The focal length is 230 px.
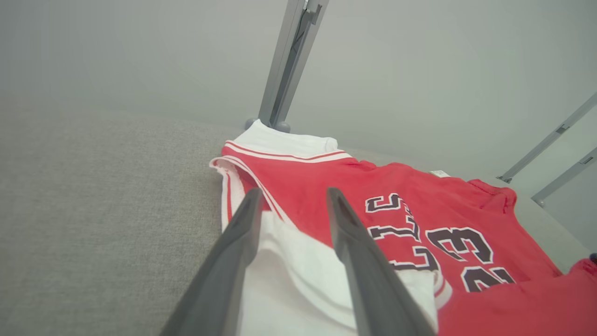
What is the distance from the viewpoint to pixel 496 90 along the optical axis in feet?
2.08

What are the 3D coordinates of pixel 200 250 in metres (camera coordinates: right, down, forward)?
(-0.063, 0.046, 0.145)

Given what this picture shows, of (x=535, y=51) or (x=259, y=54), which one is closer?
(x=259, y=54)

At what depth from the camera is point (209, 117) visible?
0.53m

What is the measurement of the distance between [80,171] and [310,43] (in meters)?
0.46

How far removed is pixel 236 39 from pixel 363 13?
0.26m

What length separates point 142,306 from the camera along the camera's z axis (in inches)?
4.46

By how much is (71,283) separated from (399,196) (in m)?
0.27

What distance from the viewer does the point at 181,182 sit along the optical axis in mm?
184

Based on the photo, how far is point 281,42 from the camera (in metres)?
0.46

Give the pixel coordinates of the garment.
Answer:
(420, 200)

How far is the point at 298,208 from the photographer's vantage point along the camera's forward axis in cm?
19.2

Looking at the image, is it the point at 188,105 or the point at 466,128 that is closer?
the point at 188,105

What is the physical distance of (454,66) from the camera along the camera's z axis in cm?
56.3

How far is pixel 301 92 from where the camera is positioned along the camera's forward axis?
1.798 ft

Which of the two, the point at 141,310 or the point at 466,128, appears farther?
the point at 466,128

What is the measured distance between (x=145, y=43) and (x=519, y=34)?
0.84 metres

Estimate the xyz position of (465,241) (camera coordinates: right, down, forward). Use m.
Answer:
(0.172, 0.066, 0.232)
